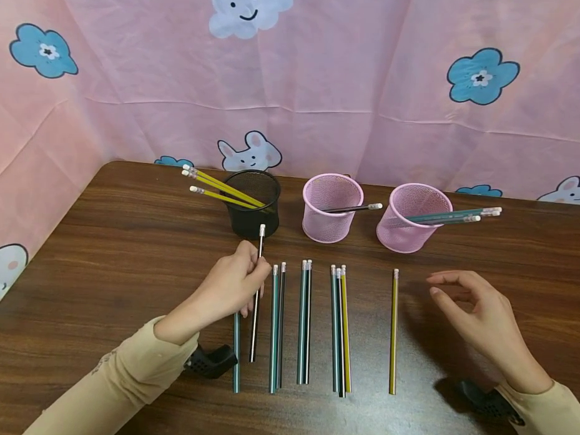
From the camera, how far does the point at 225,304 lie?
0.317m

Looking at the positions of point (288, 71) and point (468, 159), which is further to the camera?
point (468, 159)

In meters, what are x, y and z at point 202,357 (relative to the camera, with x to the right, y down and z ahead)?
(-0.090, 0.161, 0.312)

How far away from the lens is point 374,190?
1.951 feet

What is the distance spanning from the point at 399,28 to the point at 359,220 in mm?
310

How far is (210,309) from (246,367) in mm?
135

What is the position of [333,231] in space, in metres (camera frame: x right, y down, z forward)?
(0.070, 0.025, 0.480)

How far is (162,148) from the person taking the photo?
0.586 meters

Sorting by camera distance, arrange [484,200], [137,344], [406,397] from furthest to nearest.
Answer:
[484,200]
[406,397]
[137,344]

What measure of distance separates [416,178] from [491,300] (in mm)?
295

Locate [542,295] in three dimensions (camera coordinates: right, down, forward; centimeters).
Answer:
(38.2, 13.2, 44.6)

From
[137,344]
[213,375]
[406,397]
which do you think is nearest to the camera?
[137,344]

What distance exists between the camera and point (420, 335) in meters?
0.418

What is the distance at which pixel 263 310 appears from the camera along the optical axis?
42.7cm

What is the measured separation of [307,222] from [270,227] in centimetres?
6.9

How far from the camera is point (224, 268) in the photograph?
341 mm

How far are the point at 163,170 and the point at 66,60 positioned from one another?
0.233 metres

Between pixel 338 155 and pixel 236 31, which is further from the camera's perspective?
pixel 338 155

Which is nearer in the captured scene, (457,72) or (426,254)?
(457,72)

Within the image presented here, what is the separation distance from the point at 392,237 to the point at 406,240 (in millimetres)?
24

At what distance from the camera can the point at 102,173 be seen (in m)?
0.602

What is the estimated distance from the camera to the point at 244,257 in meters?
0.359

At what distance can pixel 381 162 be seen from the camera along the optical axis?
0.534 m
